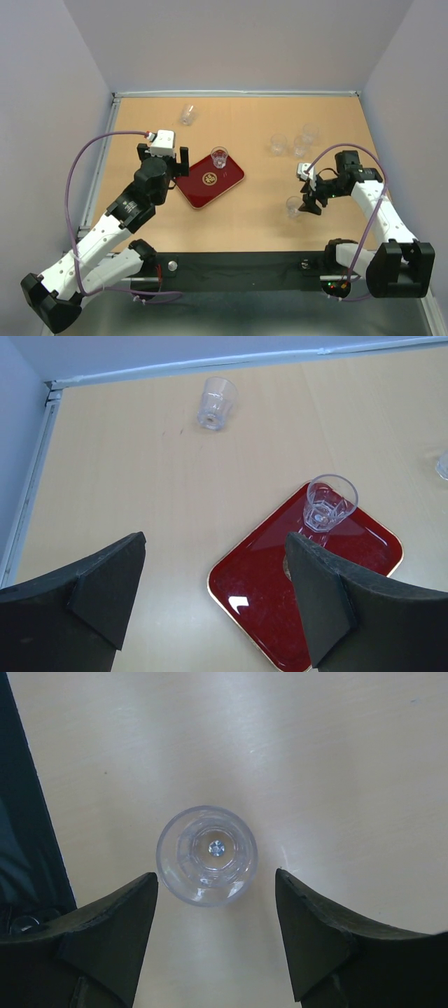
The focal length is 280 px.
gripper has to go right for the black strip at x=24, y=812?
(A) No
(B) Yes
A
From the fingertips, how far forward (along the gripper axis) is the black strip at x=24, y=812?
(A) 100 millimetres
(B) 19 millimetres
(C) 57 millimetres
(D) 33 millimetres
A
